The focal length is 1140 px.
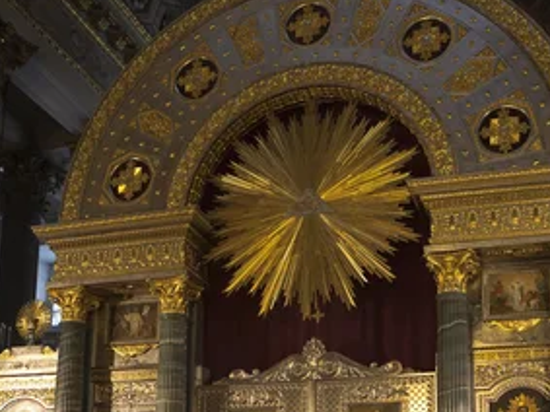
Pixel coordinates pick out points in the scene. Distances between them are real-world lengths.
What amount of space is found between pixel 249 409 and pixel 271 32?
4.50m

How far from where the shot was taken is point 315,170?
521 inches

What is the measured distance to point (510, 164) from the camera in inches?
483

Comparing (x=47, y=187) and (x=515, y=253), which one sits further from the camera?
(x=47, y=187)

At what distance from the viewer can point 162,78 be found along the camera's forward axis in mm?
14181

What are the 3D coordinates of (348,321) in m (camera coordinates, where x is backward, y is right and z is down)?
(-13.15, 0.86, 1.34)

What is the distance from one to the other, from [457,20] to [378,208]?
2324 millimetres

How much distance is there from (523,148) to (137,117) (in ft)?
15.7

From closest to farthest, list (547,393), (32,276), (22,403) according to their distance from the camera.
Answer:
(547,393) < (22,403) < (32,276)

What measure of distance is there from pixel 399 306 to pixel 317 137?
7.22ft

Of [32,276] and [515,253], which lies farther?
[32,276]

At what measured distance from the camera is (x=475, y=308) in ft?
40.9

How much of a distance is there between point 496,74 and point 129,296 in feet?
16.8

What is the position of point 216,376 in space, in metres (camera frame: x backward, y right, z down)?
(-13.62, -0.70, 2.04)

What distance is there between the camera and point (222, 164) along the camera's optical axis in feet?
45.7

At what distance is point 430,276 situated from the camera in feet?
42.4

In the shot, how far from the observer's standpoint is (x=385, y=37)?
13.3 meters

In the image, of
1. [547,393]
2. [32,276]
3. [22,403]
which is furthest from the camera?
[32,276]

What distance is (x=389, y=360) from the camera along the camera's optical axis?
12.9m

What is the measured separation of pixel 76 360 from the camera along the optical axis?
1350 cm

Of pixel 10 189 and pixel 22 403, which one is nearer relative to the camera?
pixel 22 403

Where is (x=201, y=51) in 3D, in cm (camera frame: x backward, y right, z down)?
(-1409, -90, -188)

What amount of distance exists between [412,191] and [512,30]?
212 cm
